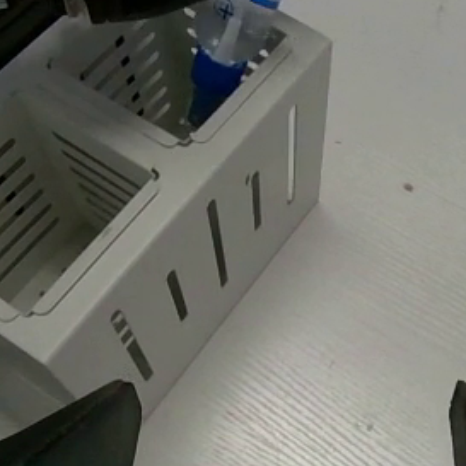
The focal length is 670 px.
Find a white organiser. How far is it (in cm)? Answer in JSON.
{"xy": [69, 238], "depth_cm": 36.9}
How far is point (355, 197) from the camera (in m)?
0.42
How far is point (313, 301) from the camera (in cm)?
38.9
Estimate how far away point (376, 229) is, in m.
0.41
